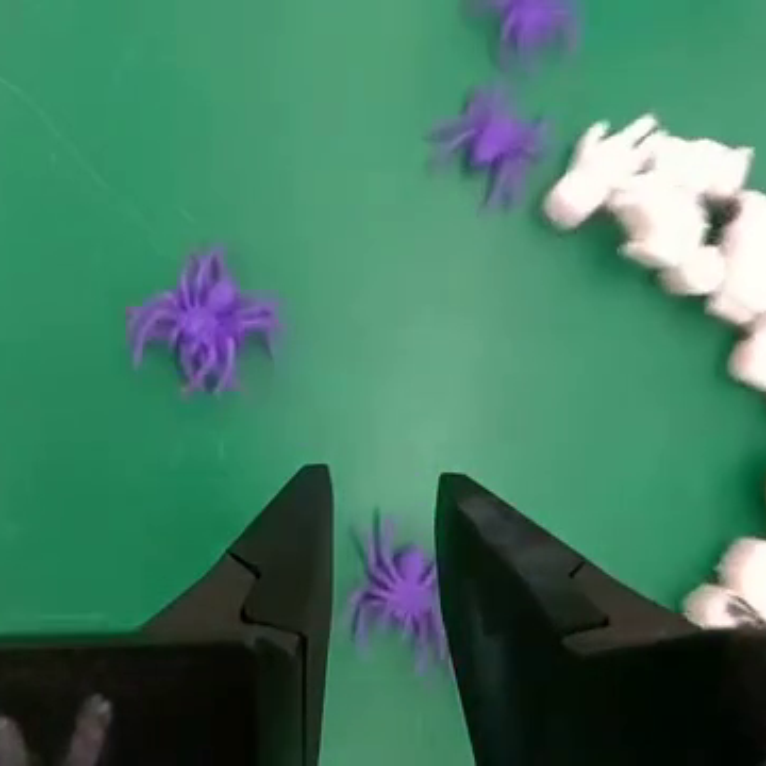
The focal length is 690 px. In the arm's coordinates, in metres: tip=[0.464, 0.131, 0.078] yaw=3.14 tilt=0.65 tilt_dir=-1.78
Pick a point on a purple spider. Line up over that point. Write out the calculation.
Purple spider: at (392, 590)
Spot straight below the gripper: (330, 525)
Error right in the picture ≈ 0.014 m
Error up in the picture ≈ -0.014 m
Picture right, in the arm's axes = (cos(yaw), sin(yaw)) = (cos(3.14), sin(3.14)) = (-1.000, 0.002)
Picture up, in the arm's axes = (-sin(yaw), cos(yaw)) = (-0.002, -1.000)
Move = error right · picture right + error up · picture up = 0.014 · (-1.000, 0.002) + (-0.014) · (-0.002, -1.000) = (-0.014, 0.014) m
Goal = tip + move = (0.464, 0.131) + (-0.014, 0.014) = (0.450, 0.145) m
Distance to move = √((-0.014)² + 0.014²) = 0.01980 m
Lined up before the move (within 0.02 m)? 0.01980 < 0.02, so yes
